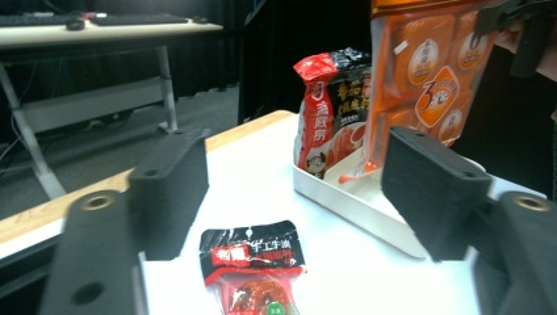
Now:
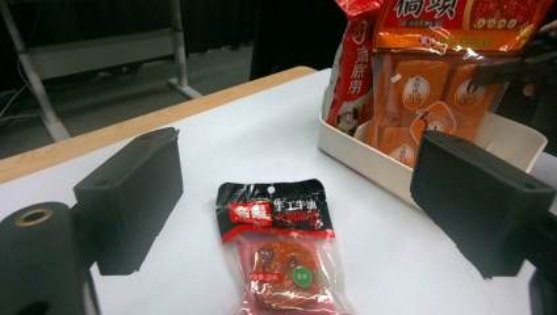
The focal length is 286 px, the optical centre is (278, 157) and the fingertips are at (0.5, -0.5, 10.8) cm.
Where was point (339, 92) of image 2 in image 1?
[306, 140]
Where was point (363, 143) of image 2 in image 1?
[331, 185]
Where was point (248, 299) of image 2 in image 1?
out of view
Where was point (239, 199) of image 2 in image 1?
[220, 244]
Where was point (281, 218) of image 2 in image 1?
[258, 258]
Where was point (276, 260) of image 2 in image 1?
[252, 298]
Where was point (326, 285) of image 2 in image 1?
out of view
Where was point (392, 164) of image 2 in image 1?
[356, 202]
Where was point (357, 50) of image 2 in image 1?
[317, 105]
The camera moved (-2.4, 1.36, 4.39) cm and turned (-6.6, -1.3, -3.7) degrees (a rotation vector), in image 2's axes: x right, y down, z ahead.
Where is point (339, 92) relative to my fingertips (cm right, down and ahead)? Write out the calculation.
In image 1: (306, 140)
Lens distortion: small
With the camera's turn undone = (306, 140) rotated by (6.6, 1.3, 3.7) degrees = (315, 109)
Disparity in x = 315 - 339 = -24 px
Pixels from centre = 315 - 278 = 37 px
Depth = (focal length * move right - pixels from centre * move ahead) / disparity = (286 * (-2.4) - 37 * 4.39) / (-24) = (-686.4 - 162.43) / (-24) = -848.83 / (-24) = 35.4 cm
Right of the camera = (x - centre x) * depth / focal length = (339 - 278) * 35.4 / 286 = 7.6 cm
Down from the camera = (y - centre y) * depth / focal length = (92 - 157) * 35.4 / 286 = -8.0 cm
From the fingertips = (right, down, depth) - fingertips = (7.6, -8.0, 35.4) - (0.5, -0.5, 10.8) = (7.1, -7.5, 24.6) cm
Would closing now pinch that exact spot? no
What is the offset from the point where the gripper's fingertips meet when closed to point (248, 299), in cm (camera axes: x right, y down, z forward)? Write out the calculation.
In image 1: out of view, so can't triangulate
Depth by eye: about 21.6 cm
Right of the camera = (x - centre x) * depth / focal length = (248 - 278) * 21.6 / 286 = -2.3 cm
Down from the camera = (y - centre y) * depth / focal length = (299 - 157) * 21.6 / 286 = 10.7 cm
From the fingertips = (right, down, depth) - fingertips = (-2.3, 10.7, 21.6) - (0.5, -0.5, 10.8) = (-2.8, 11.2, 10.8) cm
Would closing now pinch that exact spot? no
